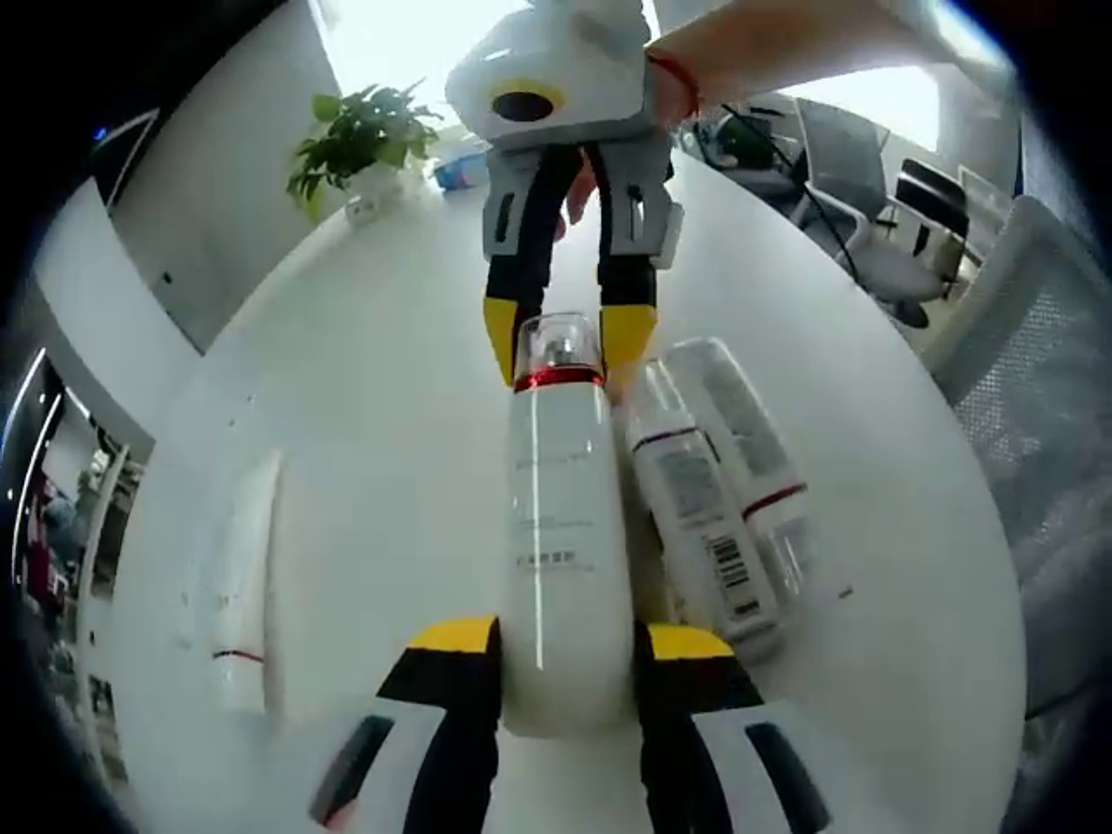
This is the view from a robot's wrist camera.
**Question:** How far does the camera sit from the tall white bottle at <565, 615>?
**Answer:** 0.092 m.

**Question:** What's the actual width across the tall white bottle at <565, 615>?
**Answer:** 0.033 m.

